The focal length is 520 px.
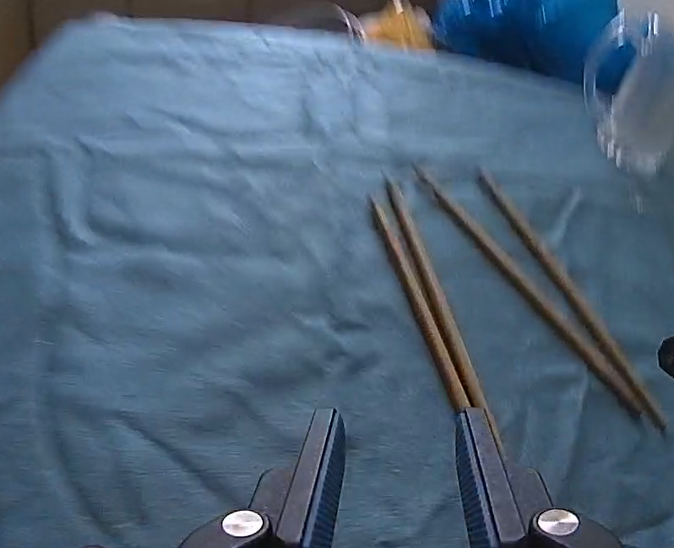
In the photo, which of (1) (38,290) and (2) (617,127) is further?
(2) (617,127)

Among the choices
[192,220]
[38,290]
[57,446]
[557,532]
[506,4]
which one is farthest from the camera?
[506,4]

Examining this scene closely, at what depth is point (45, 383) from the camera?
0.771 ft

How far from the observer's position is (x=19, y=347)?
0.24m

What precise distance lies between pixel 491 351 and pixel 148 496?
205 mm

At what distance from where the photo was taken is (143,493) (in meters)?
0.21

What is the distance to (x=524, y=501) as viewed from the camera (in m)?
0.08

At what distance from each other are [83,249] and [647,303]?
39.6 cm

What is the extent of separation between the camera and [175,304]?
0.28 metres

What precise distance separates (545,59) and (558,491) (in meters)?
0.65

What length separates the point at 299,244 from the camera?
324 millimetres

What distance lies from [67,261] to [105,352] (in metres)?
0.07

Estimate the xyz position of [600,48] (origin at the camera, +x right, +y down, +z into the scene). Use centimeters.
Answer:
(25.9, -23.2, 43.9)

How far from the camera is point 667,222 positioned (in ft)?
1.38

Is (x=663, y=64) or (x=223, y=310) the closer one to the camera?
(x=223, y=310)

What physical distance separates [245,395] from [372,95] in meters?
0.31

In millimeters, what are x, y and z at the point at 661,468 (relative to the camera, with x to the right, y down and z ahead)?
(194, 118, 253)

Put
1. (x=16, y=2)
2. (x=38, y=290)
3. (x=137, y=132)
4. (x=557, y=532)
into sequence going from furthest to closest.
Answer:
1. (x=16, y=2)
2. (x=137, y=132)
3. (x=38, y=290)
4. (x=557, y=532)

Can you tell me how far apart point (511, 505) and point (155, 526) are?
0.18 m

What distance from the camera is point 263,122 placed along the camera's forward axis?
1.322ft

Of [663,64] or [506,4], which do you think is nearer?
[663,64]

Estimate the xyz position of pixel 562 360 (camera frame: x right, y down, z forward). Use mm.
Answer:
(139, 53, 297)

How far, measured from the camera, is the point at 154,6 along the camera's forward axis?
4.321 ft
